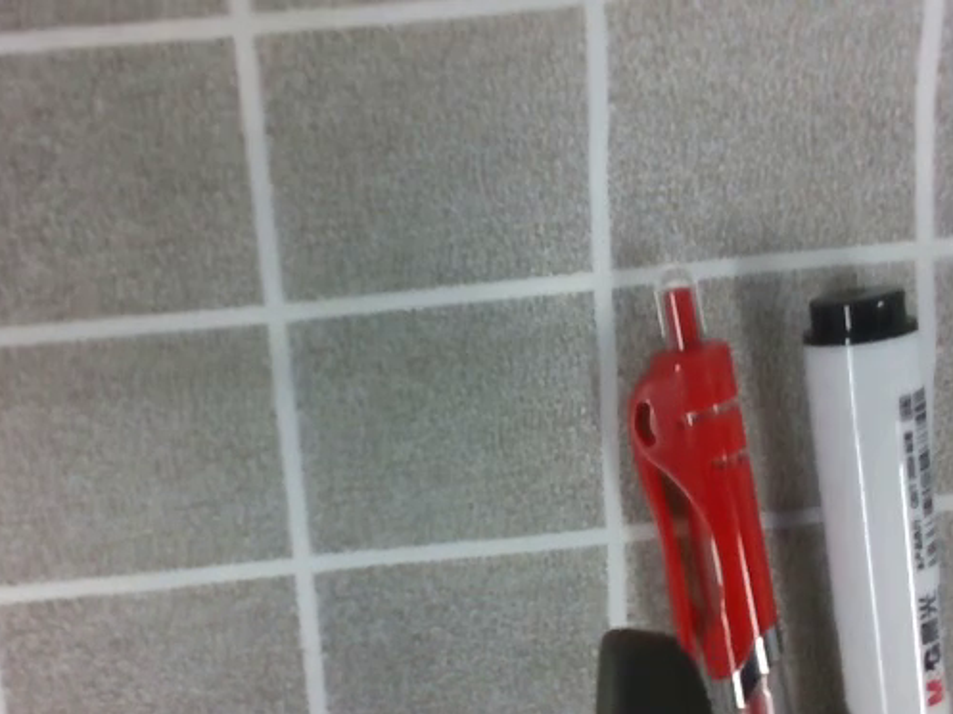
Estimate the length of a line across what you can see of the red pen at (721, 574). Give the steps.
True span ≈ 1.5 cm
Edge pixels: (668, 584), (770, 566)
Span in the image = √((770 - 668)² + (584 - 566)²) = 104 px
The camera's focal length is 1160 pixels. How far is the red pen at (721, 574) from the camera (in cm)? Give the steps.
Depth = focal length · true span / span in the image = 1160 · 1.5 / 104 = 16.7 cm
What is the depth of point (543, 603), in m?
0.18
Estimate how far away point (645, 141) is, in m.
0.17
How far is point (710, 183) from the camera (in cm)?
16.7
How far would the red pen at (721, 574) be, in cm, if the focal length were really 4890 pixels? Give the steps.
Depth = focal length · true span / span in the image = 4890 · 1.5 / 104 = 70.5 cm
